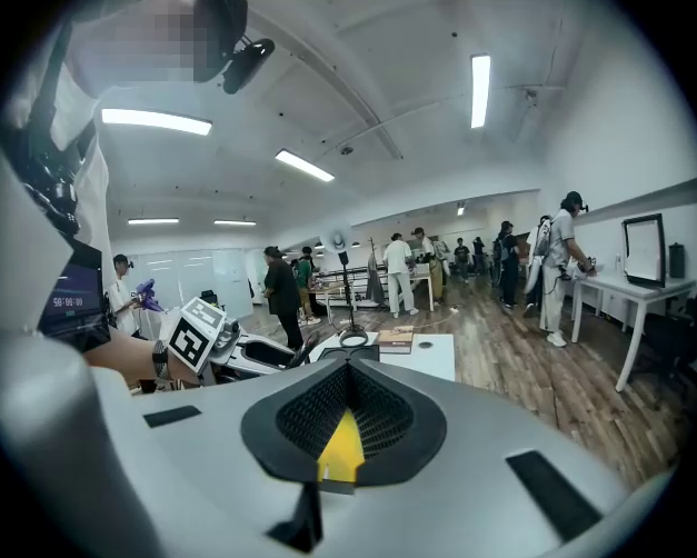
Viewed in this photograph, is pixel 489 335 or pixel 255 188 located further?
pixel 255 188

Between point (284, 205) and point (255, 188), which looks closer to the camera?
point (255, 188)

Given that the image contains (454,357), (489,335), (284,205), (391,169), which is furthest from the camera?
(284,205)

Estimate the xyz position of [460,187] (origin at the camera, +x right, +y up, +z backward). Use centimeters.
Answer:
(217.0, 177.3, -266.5)

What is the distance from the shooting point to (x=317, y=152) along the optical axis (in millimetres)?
3030

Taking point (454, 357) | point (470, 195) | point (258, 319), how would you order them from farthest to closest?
point (258, 319)
point (470, 195)
point (454, 357)

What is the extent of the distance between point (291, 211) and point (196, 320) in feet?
18.99

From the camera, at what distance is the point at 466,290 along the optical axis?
4.04m

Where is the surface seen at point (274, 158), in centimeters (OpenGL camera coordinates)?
(-158.5, 258.3, -296.5)

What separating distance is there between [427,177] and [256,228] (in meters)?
5.79

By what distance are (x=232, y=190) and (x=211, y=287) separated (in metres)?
3.02

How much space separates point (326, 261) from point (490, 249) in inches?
248.68

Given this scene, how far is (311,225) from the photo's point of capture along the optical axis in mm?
4840

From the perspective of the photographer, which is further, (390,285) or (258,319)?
(258,319)

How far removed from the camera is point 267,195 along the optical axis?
4.46m

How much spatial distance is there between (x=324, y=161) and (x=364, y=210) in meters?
1.46

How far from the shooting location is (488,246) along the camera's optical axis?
509.7cm

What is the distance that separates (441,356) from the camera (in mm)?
527

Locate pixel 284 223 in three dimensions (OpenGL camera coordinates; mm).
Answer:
(-2265, 1940, -5540)

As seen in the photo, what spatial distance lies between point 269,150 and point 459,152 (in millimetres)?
3772

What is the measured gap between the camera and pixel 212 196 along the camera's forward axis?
3.63 metres

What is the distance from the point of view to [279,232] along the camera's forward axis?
5.78 meters

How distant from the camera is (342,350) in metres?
0.56
